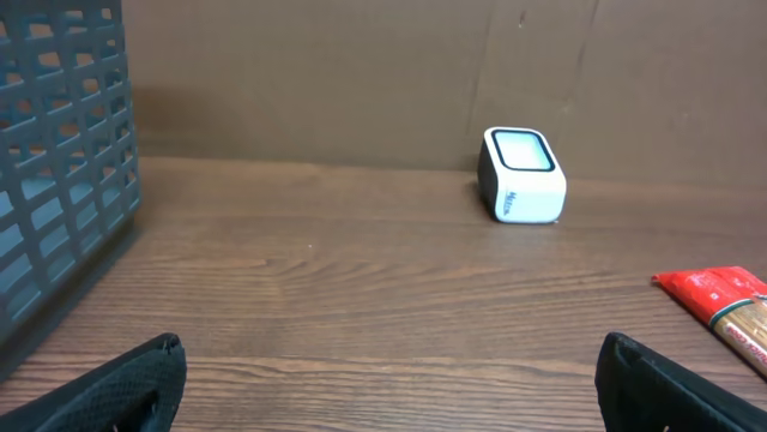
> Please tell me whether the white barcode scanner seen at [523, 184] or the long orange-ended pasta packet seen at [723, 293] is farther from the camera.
white barcode scanner
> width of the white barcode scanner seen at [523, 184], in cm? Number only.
11
